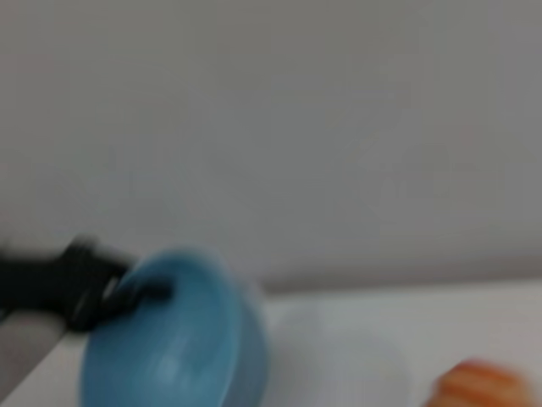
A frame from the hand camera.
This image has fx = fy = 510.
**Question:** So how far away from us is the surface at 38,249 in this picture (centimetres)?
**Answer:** 77.1 centimetres

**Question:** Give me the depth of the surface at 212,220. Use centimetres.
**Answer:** 58.4 centimetres

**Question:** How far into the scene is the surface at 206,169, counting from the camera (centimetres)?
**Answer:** 52.8 centimetres

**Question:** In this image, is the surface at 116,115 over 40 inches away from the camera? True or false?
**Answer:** false

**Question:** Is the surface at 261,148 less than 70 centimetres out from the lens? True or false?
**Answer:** true

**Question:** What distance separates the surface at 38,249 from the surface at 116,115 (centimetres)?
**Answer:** 35.3 centimetres

